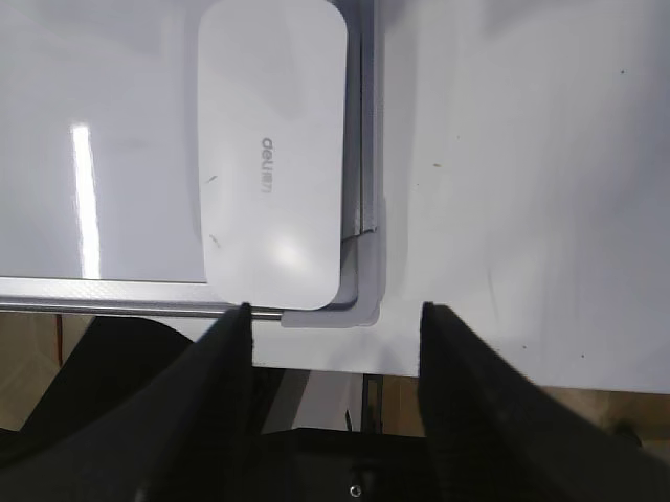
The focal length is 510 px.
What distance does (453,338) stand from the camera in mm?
101

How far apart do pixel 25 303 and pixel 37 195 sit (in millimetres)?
57

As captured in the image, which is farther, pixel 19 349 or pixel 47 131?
pixel 19 349

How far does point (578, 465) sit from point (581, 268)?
204mm

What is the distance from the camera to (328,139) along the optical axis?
8.11 inches

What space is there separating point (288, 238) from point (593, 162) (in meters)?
0.14

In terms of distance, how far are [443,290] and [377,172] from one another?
70 mm

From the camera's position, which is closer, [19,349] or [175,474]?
[175,474]

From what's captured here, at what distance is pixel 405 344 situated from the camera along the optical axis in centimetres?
26.8

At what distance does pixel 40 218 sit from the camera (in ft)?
0.86

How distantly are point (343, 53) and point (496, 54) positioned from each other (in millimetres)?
75

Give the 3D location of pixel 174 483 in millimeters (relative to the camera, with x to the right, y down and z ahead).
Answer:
(-22, 34, 69)

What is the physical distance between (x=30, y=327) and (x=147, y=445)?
3.880 ft

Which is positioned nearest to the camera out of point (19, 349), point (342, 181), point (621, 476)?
point (621, 476)

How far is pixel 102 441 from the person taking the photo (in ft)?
0.23

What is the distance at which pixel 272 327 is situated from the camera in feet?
0.90

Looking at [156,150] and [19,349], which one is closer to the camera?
[156,150]

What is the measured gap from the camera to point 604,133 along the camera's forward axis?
234 mm

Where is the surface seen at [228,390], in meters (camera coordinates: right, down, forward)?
(-0.021, 0.031, 0.100)

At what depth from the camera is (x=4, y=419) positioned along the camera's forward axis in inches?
44.47

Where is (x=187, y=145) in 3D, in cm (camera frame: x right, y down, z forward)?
(-7.2, -4.1, 24.8)

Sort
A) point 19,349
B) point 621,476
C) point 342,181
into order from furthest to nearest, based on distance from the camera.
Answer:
point 19,349 → point 342,181 → point 621,476

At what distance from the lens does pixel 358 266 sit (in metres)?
0.24
